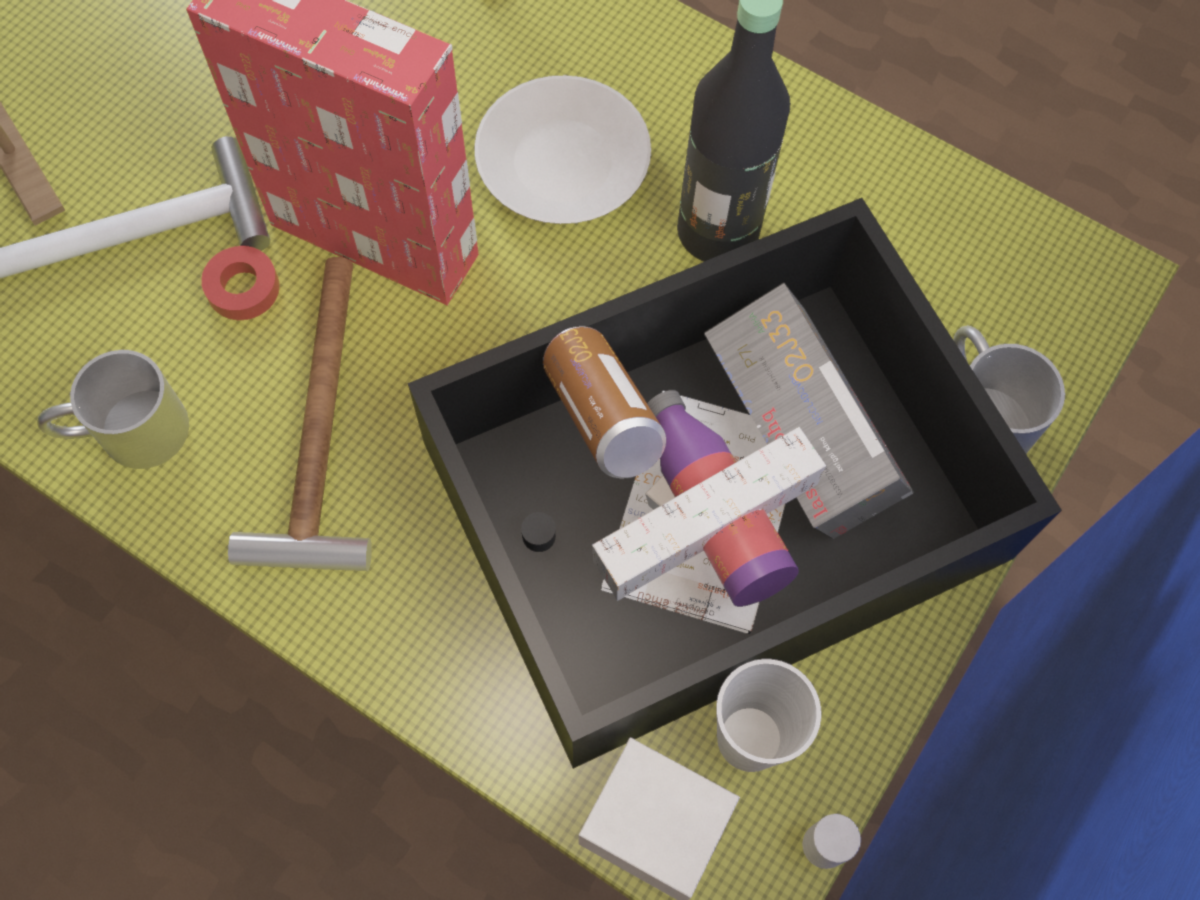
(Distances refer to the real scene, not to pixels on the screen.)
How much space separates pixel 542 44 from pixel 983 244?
46.1cm

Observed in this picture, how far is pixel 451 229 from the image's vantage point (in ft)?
3.61

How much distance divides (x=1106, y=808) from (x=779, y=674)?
243mm

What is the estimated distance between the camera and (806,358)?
105.7 centimetres

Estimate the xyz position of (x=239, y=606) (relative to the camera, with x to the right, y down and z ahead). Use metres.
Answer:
(-0.290, 0.126, 1.070)

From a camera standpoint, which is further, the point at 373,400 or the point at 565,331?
the point at 373,400

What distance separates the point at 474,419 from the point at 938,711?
3.814 feet

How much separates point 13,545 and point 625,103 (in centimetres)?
133.6

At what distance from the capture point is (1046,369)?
42.53 inches

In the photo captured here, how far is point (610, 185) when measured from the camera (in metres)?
1.22

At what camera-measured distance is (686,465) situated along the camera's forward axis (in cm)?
101.1

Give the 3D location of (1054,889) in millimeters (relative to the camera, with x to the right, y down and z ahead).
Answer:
(319, 308, 933)

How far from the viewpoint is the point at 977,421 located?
3.365 ft

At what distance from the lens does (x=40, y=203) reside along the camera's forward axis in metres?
1.20

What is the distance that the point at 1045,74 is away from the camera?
8.019 ft

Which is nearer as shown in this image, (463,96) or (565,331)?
(565,331)

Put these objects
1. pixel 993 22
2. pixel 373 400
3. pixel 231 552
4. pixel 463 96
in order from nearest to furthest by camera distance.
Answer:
pixel 231 552 < pixel 373 400 < pixel 463 96 < pixel 993 22
